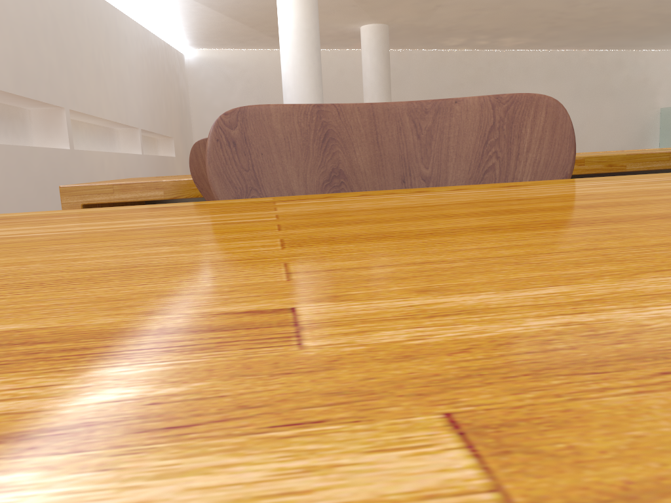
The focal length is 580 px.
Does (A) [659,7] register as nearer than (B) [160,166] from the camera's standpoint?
No

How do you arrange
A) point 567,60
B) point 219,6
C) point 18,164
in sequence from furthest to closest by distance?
point 567,60
point 219,6
point 18,164

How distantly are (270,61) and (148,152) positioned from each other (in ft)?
12.2

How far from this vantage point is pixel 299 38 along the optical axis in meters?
5.92

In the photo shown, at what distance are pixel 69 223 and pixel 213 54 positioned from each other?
413 inches

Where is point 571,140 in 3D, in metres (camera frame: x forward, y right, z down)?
(0.62, 0.25, -0.12)

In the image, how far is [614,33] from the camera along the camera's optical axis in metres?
9.61

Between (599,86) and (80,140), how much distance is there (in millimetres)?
9650

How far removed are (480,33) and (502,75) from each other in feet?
4.78

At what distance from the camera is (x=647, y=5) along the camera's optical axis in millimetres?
8025

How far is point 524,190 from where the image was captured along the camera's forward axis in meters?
0.37

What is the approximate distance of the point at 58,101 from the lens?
3599 millimetres

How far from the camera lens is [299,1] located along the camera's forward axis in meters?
5.87

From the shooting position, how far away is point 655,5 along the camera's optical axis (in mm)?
8014

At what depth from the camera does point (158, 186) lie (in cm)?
144

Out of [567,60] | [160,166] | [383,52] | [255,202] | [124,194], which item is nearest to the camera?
[255,202]

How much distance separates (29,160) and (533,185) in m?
3.24

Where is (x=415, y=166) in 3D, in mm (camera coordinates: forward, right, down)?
(620, 85, -91)

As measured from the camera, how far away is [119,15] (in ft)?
17.6

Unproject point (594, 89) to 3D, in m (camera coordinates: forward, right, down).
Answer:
(10.91, 4.87, -3.04)

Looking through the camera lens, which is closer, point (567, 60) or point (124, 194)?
point (124, 194)

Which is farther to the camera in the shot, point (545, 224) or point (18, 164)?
point (18, 164)

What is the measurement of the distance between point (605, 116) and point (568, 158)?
1173 cm
